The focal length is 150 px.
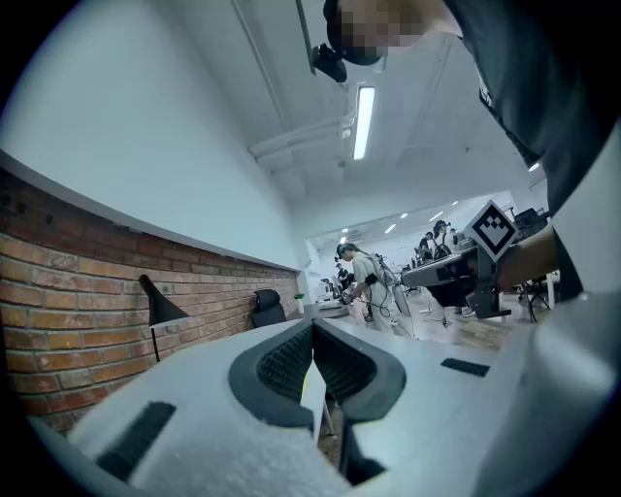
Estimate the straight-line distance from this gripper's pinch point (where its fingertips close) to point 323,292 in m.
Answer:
3.719

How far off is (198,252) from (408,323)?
304.9 centimetres

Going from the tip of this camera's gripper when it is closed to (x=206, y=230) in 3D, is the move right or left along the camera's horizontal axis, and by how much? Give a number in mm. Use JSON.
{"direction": "left", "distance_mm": 588}

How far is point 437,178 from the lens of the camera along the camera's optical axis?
2.913 m

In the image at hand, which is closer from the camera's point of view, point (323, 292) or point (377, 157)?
point (377, 157)

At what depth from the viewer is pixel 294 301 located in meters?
2.435

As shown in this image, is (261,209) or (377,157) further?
(377,157)

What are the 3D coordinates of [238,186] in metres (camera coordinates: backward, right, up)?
(-1.175, -0.647, 0.553)

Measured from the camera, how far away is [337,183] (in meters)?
3.355

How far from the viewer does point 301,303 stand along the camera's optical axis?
1.974m

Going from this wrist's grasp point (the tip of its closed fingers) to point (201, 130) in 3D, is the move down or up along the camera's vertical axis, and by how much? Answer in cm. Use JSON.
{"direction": "up", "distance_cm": 88.1}

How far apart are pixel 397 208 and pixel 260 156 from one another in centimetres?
298.9

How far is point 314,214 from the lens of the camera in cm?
332.1

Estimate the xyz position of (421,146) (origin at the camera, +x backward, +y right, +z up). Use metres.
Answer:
(-2.314, 2.362, 2.202)

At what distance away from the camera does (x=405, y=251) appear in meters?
4.361

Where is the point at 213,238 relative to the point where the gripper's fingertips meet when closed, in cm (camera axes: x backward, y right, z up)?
(-65.6, -57.2, 11.5)

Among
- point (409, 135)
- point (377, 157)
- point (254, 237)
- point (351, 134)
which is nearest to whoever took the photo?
point (254, 237)

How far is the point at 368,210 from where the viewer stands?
123.99 inches

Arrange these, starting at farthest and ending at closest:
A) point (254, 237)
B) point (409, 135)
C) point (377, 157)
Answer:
1. point (377, 157)
2. point (409, 135)
3. point (254, 237)

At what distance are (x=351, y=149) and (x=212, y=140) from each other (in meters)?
2.053

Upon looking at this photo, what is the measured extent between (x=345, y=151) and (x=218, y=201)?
2344 mm

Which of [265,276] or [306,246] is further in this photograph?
[306,246]

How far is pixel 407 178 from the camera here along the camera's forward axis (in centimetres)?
306.9

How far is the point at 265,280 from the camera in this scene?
1.609 metres

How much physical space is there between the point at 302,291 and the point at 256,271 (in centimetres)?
168.2

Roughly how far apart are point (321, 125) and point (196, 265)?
1.966m

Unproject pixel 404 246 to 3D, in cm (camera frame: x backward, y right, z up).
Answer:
(-443.2, 310.7, 9.6)
